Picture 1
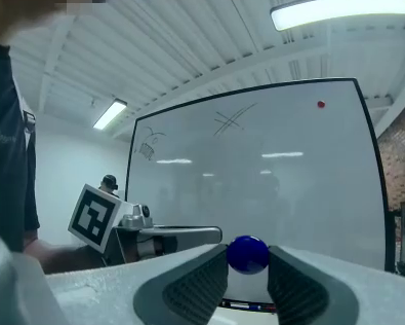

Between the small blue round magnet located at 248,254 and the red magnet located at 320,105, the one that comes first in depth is the small blue round magnet.
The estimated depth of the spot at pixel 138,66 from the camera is 77in.
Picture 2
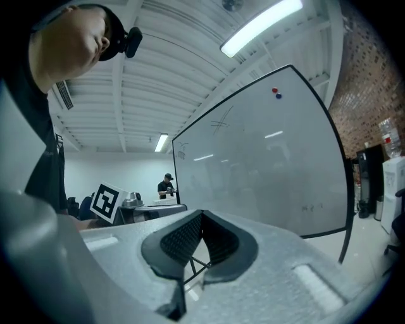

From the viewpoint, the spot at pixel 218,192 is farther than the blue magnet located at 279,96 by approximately 10in.
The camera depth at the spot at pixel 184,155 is 34in.
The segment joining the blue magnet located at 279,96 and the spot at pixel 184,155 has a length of 32in.
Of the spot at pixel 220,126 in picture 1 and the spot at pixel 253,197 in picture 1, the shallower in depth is the spot at pixel 253,197 in picture 1.
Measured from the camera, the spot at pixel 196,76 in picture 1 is 83in away.
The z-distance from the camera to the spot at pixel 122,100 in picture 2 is 53in.
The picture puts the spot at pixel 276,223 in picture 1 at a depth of 18in.
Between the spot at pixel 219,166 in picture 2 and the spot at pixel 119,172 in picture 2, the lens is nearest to the spot at pixel 219,166 in picture 2.
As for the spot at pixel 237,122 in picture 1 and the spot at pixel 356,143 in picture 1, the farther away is the spot at pixel 237,122 in picture 1.
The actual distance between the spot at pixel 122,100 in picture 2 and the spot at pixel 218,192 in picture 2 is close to 92in.
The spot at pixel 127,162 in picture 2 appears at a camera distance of 119in.
